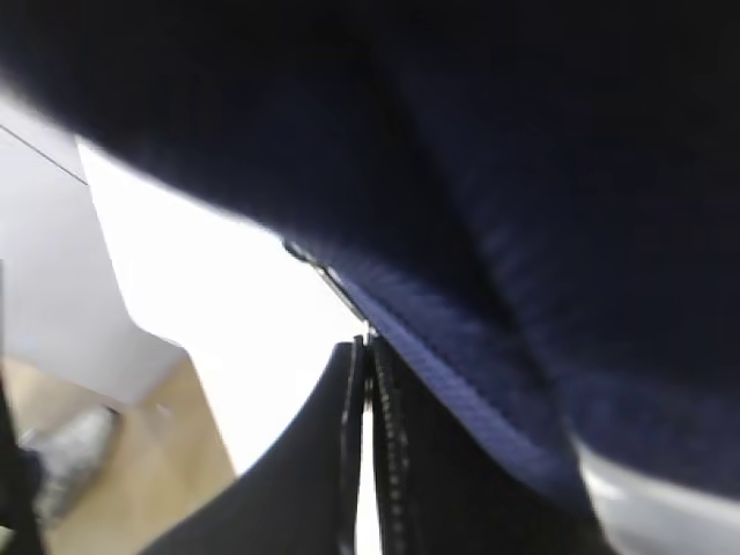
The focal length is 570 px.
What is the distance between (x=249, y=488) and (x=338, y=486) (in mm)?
11

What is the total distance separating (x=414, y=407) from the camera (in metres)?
0.089

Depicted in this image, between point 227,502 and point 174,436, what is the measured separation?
4.910ft

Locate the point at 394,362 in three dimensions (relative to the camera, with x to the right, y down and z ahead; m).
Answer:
(0.004, 0.019, 0.103)

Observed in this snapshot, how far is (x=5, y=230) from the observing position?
107.5cm

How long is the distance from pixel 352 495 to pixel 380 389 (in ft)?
0.088

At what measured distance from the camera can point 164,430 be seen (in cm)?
144.8

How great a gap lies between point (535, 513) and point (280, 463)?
0.105ft

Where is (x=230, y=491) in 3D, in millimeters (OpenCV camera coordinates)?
(-17, 28, 68)

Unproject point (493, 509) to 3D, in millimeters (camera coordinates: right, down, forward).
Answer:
(13, 28, 64)

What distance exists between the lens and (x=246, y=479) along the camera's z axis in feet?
0.233

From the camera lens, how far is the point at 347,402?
0.294 feet

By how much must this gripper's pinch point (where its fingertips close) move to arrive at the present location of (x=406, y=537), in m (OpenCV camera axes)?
(0.005, 0.003, -0.063)

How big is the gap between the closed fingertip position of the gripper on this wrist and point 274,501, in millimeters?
57

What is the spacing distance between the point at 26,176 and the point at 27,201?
0.051m

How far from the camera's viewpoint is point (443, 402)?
0.293ft

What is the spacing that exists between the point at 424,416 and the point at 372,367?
0.020 meters

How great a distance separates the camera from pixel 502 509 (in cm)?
6.3

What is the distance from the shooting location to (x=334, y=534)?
0.058 metres

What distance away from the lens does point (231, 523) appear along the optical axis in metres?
0.061
